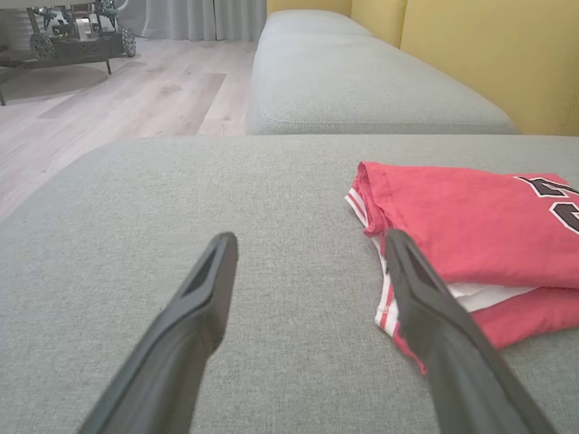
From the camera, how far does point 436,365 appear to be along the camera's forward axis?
75 millimetres

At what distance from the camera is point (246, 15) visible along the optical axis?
3284mm

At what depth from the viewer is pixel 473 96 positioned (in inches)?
32.22

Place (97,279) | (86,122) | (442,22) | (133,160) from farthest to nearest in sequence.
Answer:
(86,122)
(442,22)
(133,160)
(97,279)

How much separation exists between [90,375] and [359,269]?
19.6 centimetres

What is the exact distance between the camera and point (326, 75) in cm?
88.7

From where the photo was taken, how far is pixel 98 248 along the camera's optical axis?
13.09 inches

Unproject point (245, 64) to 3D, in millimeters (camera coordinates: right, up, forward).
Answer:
(-306, 1047, 2492)

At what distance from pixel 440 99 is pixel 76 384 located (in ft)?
2.58

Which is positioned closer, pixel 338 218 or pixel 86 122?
pixel 338 218

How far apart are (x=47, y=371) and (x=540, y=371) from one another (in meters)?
0.31

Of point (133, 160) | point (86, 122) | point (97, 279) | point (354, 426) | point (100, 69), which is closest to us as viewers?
point (354, 426)

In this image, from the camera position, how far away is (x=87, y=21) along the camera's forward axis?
2.40 m

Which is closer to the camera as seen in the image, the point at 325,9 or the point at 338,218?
the point at 338,218

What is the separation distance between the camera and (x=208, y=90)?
6.462 ft

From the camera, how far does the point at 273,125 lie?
28.43 inches

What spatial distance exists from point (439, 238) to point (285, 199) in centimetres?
16.1

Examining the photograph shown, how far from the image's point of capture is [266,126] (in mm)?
728

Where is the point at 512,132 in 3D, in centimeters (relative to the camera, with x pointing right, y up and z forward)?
(46.5, 17.5, 74.2)

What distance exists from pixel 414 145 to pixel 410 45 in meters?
1.09

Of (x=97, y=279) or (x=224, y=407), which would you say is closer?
(x=224, y=407)

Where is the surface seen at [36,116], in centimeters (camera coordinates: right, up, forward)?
(-112.0, 44.4, 164.0)

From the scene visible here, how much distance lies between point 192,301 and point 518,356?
0.25 metres
